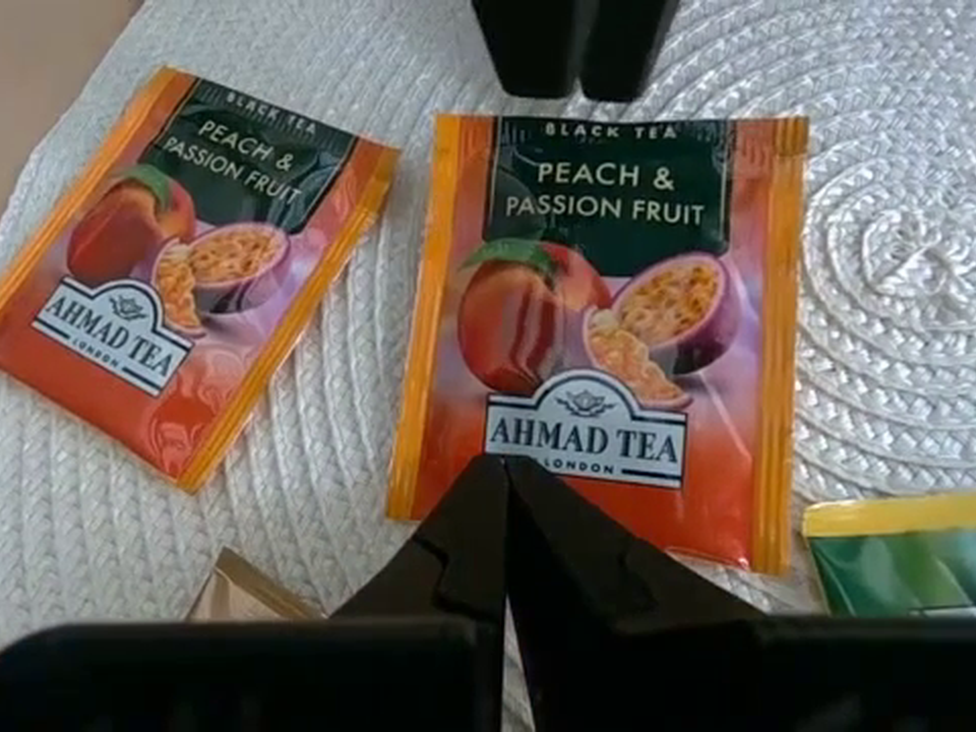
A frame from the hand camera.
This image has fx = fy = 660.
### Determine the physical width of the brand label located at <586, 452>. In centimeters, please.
1.7 cm

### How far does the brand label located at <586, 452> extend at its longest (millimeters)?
30 mm

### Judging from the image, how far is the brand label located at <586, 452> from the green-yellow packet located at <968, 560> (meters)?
0.056 m

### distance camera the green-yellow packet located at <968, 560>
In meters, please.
0.094 m

